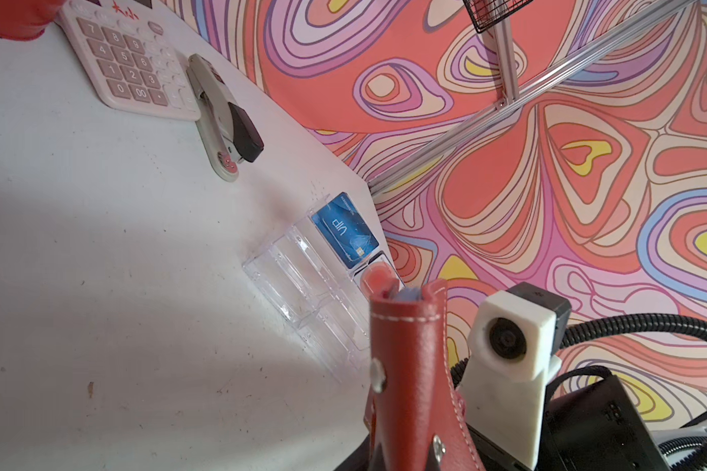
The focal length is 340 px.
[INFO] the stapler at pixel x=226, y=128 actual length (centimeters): 13.9
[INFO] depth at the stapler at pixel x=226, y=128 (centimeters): 41.6
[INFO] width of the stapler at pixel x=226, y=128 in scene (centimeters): 5.8
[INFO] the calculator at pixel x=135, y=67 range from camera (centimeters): 34.5
